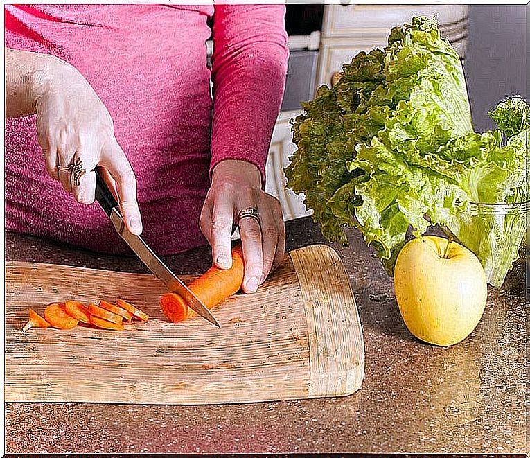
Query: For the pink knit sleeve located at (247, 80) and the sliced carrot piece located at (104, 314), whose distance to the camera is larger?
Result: the pink knit sleeve
